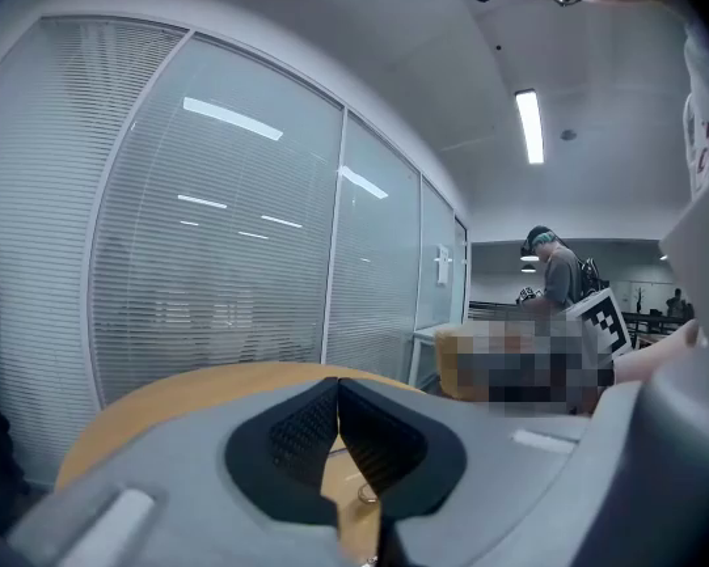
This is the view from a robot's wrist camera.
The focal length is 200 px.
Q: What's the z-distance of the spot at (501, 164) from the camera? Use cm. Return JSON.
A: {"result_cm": 267.9}
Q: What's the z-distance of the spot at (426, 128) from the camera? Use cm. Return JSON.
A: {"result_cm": 214.9}
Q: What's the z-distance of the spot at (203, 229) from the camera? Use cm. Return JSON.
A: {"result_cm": 64.7}
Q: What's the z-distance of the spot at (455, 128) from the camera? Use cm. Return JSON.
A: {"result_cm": 244.5}
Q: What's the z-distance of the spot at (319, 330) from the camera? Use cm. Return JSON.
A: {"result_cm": 107.4}
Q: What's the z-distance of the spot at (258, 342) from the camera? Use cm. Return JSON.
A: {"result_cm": 83.0}
